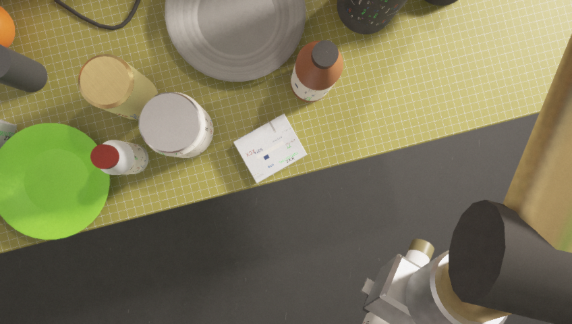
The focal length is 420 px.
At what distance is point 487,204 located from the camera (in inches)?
10.87

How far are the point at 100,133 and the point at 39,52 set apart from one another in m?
0.150

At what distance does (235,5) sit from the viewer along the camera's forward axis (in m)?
0.628

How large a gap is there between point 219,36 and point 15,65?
0.271 metres

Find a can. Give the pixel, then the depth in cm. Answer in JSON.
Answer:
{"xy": [115, 86], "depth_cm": 50.1}

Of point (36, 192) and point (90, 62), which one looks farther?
point (36, 192)

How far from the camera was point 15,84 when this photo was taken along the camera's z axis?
56.2 centimetres

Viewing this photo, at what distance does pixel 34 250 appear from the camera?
135.3 cm

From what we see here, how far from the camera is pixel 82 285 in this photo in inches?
53.50

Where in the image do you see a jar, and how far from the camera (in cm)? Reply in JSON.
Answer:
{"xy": [175, 125], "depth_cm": 51.5}

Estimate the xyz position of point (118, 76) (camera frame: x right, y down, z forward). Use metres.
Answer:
(-0.201, -0.102, 0.501)

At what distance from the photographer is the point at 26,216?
599 mm

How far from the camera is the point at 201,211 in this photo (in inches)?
54.41

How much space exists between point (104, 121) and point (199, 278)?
2.884 ft

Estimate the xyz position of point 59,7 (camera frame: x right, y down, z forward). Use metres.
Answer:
(-0.336, -0.229, 0.618)

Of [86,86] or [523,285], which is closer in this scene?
[523,285]

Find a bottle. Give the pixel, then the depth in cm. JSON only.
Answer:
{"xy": [316, 70], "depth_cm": 49.5}

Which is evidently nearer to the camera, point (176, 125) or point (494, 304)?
point (494, 304)

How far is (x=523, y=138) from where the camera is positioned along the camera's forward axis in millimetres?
1441

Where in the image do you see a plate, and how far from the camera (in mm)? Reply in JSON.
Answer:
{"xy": [50, 181], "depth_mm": 610}

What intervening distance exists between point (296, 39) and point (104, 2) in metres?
0.291
